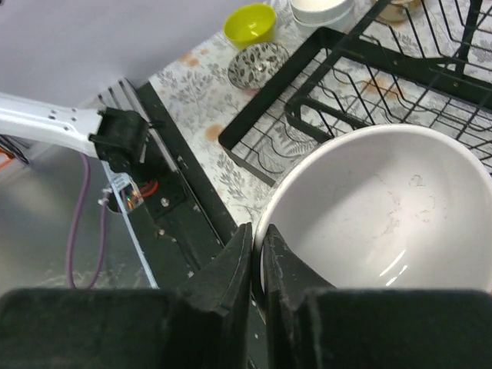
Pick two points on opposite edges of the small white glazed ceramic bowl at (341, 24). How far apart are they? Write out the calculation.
Physical size ~ 11.0 cm
Opposite edges: (298, 28), (355, 17)
Size in the image = sqrt((355 - 298)**2 + (28 - 17)**2) = 58 px
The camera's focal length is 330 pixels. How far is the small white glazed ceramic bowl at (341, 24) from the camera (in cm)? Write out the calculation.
Distance from the camera = focal length * physical size / size in the image = 330 * 11.0 / 58 = 62.6 cm
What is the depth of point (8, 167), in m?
0.768
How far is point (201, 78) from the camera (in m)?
0.717
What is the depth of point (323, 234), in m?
0.172
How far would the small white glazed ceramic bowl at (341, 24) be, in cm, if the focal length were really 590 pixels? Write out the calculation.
Distance from the camera = focal length * physical size / size in the image = 590 * 11.0 / 58 = 111.9 cm
